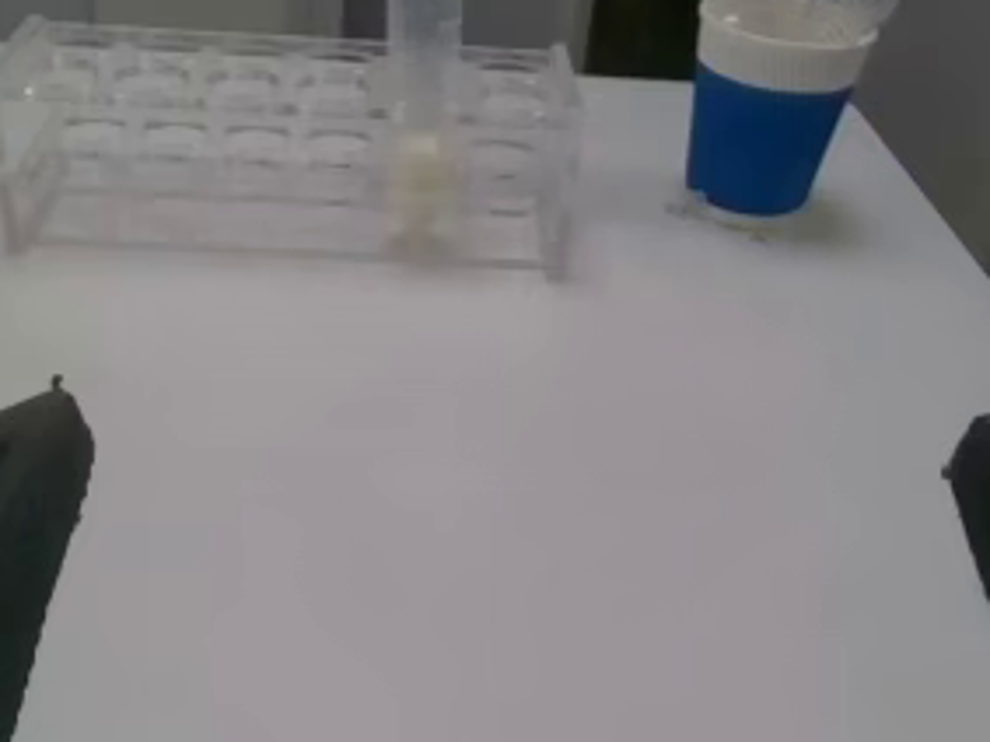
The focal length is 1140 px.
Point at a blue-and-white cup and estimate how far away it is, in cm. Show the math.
Pixel: (788, 40)
Opposite edges: (693, 96), (839, 109)
Apparent size = √((839 - 693)² + (109 - 96)²) = 147 px
Physical size ≈ 6.4 cm
Distance from the camera = focal length × physical size / apparent size = 1140 × 6.4 / 147 = 49.6 cm
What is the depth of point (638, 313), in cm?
47.0
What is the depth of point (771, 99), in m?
0.49
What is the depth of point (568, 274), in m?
0.49
